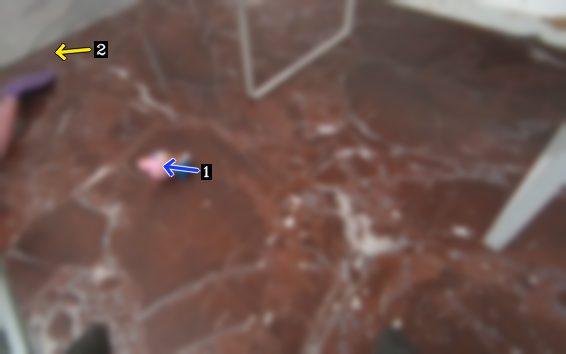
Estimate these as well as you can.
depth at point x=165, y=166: 307 mm
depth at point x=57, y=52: 511 mm
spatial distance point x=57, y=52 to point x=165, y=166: 416 mm
